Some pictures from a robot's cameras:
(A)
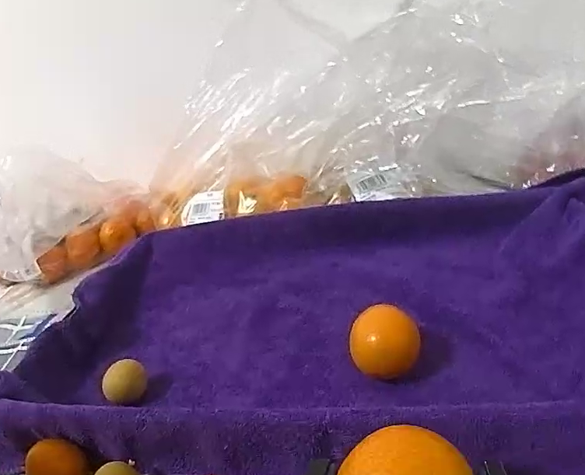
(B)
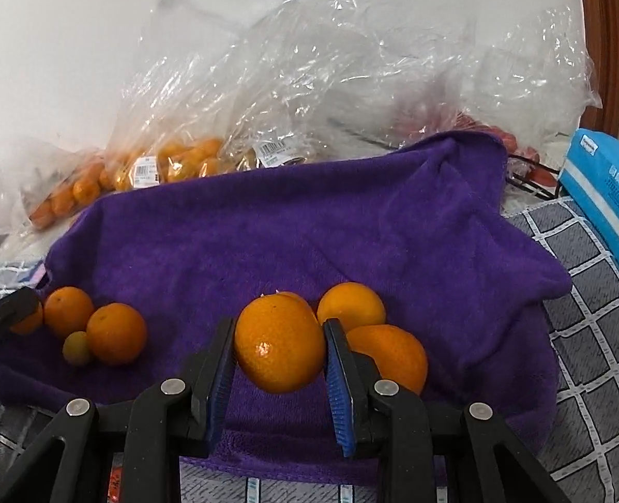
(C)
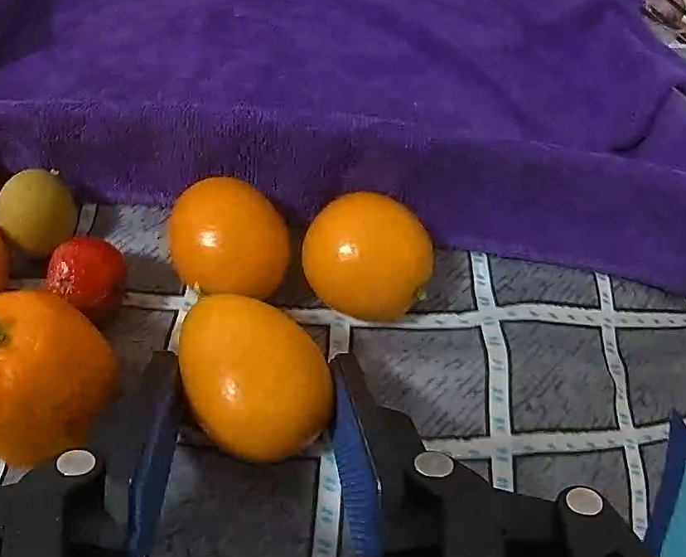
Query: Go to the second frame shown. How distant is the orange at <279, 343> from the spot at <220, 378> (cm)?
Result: 2.3
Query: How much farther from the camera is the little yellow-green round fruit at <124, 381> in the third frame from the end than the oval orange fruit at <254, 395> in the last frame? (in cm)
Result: 13.4
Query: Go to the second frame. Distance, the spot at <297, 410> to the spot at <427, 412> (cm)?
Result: 8.3
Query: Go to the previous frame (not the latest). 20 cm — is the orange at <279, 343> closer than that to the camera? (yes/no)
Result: yes
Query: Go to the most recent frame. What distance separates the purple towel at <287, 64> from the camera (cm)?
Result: 20.1
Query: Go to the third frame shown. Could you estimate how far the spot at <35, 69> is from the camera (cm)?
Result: 19.6
